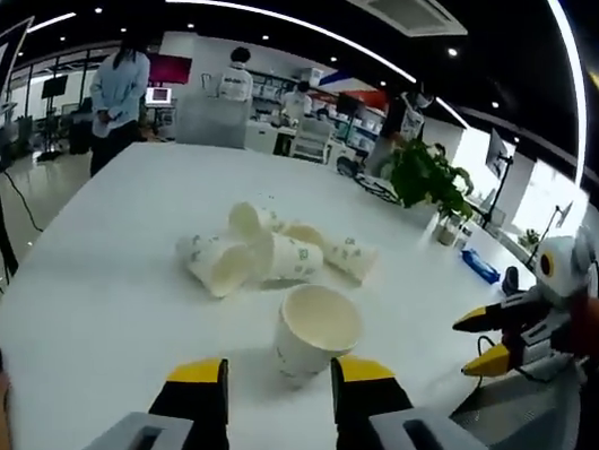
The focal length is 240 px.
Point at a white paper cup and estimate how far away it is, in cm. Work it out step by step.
Location: (283, 257)
Edge pixels: (286, 236), (286, 279)
Apparent size = 279 - 236 = 43 px
Physical size ≈ 5.8 cm
Distance from the camera = focal length * physical size / apparent size = 240 * 5.8 / 43 = 32.4 cm
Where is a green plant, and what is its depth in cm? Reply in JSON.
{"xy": [420, 174], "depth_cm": 66.7}
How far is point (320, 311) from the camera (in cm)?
21.3
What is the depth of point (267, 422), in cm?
17.9
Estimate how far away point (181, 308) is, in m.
0.268
